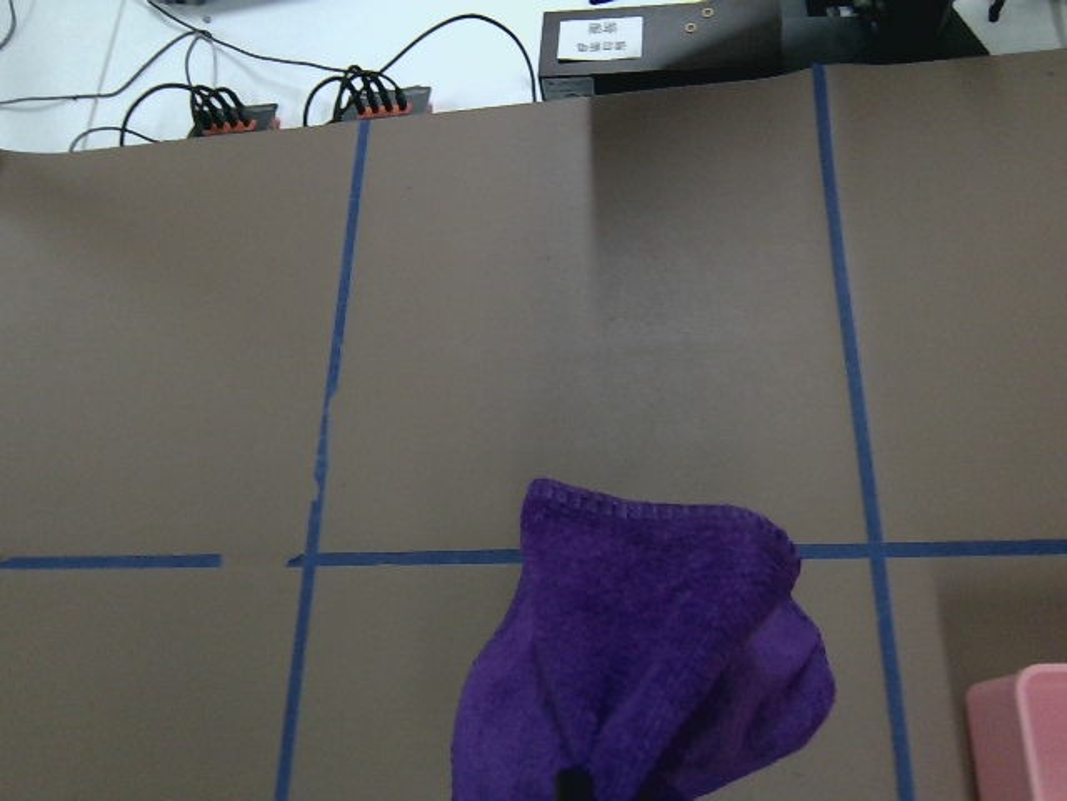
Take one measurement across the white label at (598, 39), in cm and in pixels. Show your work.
True size ~ 7.9 cm
Endpoints: (558, 41), (640, 37)
Size in pixels = sqrt((640 - 558)**2 + (41 - 37)**2) = 82 px
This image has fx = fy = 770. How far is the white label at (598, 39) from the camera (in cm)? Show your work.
Depth = focal length * true size / size in pixels = 770 * 7.9 / 82 = 74.2 cm
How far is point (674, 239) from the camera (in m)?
0.619
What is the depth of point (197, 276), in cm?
67.9
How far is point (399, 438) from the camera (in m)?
0.598
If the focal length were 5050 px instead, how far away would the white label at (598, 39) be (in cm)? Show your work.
Depth = focal length * true size / size in pixels = 5050 * 7.9 / 82 = 486.5 cm
